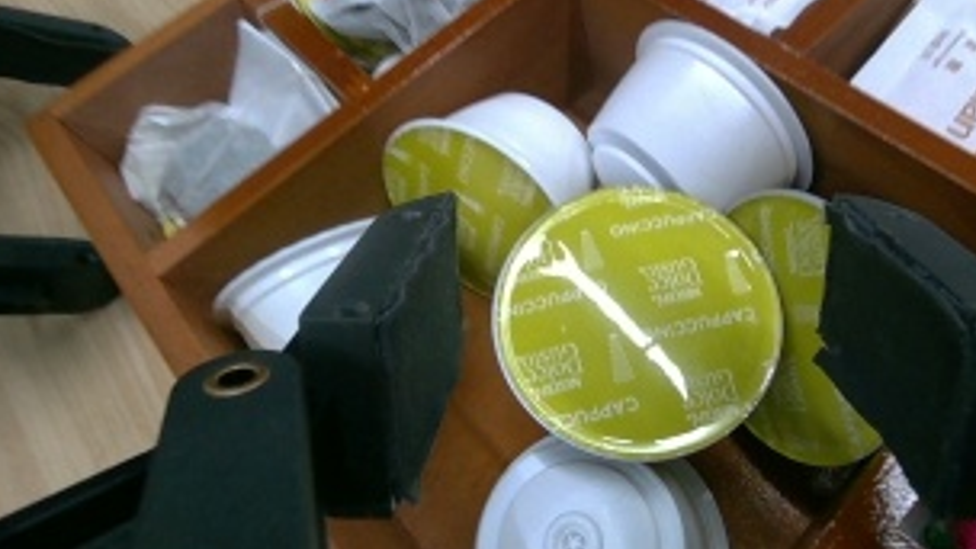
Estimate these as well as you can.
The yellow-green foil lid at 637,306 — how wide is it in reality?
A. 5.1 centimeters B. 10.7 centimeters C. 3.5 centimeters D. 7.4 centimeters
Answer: A
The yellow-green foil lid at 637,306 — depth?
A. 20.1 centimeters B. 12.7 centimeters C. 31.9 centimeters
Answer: B
